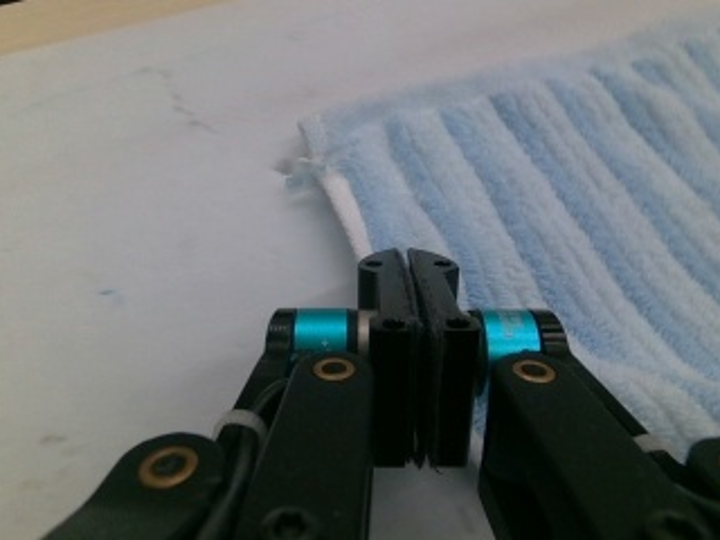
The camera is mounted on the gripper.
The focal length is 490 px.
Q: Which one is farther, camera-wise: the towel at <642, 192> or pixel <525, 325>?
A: Probably the towel at <642, 192>.
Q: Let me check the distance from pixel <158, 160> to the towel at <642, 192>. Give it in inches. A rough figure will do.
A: roughly 6 in
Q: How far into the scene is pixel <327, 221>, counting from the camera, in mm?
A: Roughly 132 mm from the viewpoint.
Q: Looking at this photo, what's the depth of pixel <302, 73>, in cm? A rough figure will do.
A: It's 17 cm away.
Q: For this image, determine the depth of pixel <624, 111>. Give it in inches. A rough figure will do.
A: Looks like 6 in.
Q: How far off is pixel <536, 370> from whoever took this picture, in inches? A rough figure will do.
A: Around 3 in.
